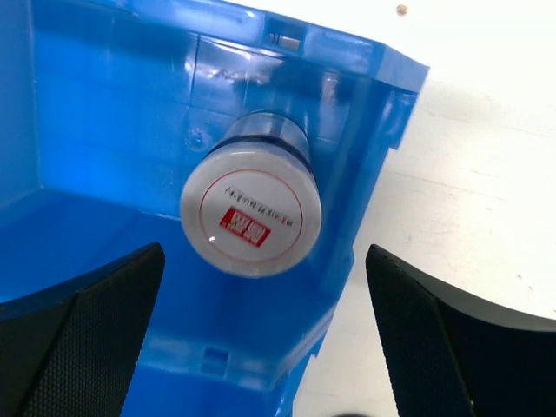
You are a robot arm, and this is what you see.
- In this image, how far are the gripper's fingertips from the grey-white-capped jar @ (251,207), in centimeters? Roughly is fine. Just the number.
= 2
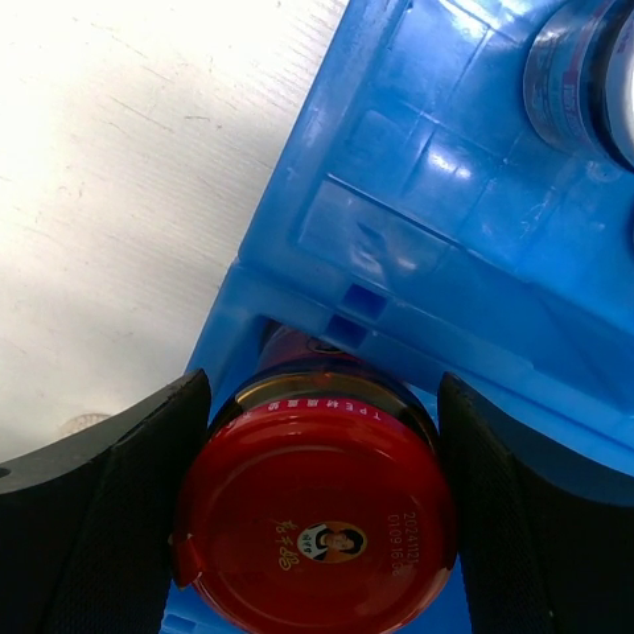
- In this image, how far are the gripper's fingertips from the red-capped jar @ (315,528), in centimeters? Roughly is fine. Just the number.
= 5
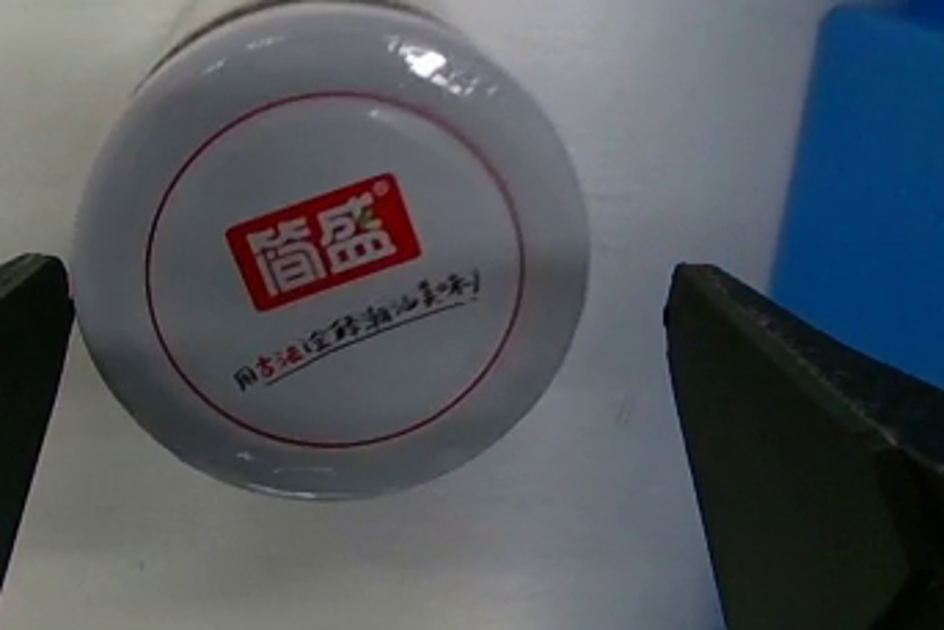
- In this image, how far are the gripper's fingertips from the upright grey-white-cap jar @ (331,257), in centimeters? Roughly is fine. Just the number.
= 2
